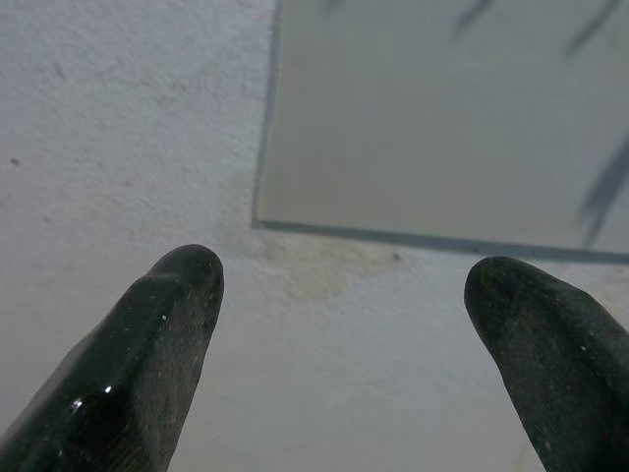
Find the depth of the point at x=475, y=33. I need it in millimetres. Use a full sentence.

Measured from the camera, the point at x=475, y=33 is 216mm away.

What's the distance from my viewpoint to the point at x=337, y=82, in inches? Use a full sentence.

The point at x=337, y=82 lies at roughly 8.6in from the camera.

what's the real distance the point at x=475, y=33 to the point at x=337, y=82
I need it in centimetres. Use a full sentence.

The Euclidean distance from the point at x=475, y=33 to the point at x=337, y=82 measures 7.9cm.

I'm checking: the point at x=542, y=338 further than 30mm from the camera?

yes

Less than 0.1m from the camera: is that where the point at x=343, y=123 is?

no

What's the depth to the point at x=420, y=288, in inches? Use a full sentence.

The point at x=420, y=288 lies at roughly 11.4in from the camera.

